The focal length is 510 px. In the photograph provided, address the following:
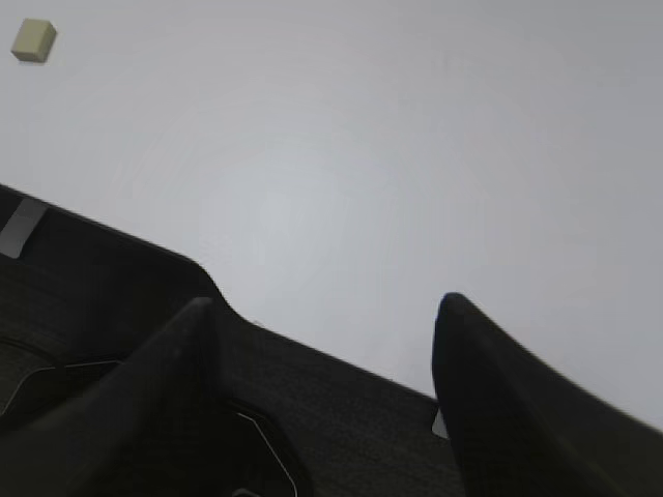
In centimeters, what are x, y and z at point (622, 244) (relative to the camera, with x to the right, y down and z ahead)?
(18.6, 1.0, 33.2)

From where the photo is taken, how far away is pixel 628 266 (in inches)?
12.84

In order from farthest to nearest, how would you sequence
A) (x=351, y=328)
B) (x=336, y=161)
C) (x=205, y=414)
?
(x=336, y=161) → (x=351, y=328) → (x=205, y=414)

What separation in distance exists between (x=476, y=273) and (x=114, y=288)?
905 mm

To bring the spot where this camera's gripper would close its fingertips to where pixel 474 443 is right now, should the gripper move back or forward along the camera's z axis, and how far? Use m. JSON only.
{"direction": "back", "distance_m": 0.025}

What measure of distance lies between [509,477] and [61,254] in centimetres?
116.3

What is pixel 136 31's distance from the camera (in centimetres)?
40.4

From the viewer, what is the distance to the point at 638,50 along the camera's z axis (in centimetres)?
38.6

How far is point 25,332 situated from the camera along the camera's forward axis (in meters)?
1.021

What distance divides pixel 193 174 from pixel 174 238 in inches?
1.90

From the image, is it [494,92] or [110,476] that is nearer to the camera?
[110,476]

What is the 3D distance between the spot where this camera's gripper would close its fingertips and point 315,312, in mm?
202

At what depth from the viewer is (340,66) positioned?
0.387m

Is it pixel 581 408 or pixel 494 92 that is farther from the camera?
pixel 494 92

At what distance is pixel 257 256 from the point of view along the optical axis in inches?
13.18

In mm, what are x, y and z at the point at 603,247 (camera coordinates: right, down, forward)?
(174, 12, 331)

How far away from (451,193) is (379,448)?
28.97 inches

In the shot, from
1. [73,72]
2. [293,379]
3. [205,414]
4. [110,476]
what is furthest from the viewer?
[293,379]

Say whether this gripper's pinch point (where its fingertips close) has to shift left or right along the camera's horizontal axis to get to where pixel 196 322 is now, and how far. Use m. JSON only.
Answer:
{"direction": "left", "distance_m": 0.027}

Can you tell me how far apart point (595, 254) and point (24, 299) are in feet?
3.536

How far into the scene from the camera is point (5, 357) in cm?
98.0

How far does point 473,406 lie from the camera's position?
0.312 feet

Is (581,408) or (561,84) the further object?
(561,84)

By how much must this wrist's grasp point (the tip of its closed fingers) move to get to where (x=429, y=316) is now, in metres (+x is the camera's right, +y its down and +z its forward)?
(0.061, 0.029, 0.197)

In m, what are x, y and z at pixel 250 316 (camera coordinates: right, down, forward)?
(-0.053, 0.055, 0.321)

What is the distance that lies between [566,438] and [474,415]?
3.0 cm

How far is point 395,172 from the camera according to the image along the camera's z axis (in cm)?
35.4
